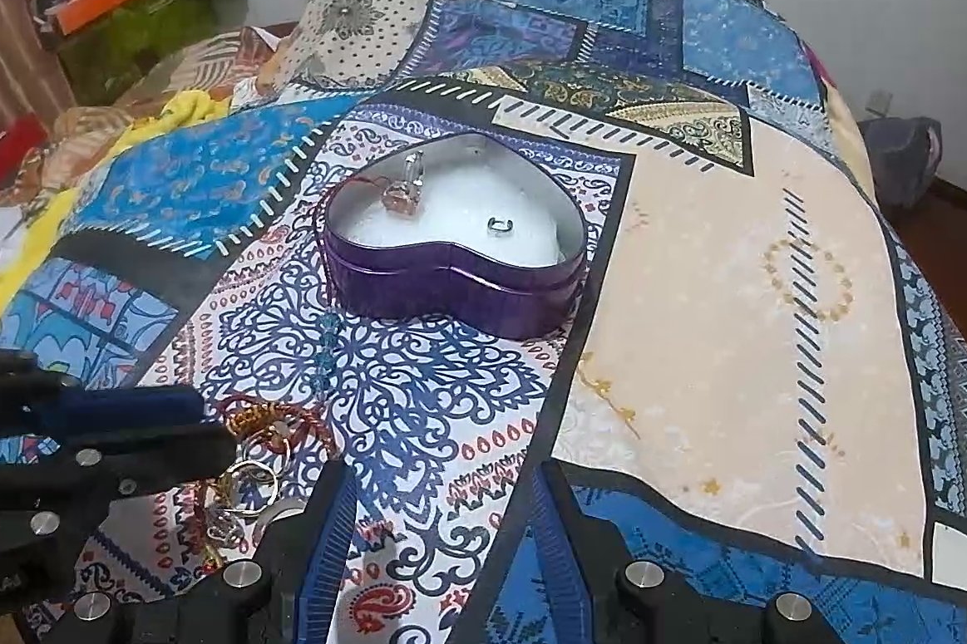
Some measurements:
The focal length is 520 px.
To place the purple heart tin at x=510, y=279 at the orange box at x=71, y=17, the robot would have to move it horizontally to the left in the image.
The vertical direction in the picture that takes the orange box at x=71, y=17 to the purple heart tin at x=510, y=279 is down.
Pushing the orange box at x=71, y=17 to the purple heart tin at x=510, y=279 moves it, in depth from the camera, closer
